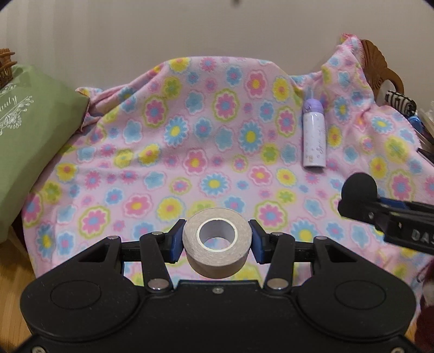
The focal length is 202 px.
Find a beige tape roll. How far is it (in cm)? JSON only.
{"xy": [215, 255], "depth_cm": 11.7}
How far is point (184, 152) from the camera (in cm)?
49.0
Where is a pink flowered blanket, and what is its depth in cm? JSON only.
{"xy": [211, 142], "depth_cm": 49.3}
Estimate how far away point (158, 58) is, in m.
0.446
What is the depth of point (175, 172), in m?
0.472
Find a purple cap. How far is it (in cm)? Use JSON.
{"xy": [313, 106], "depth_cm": 48.2}
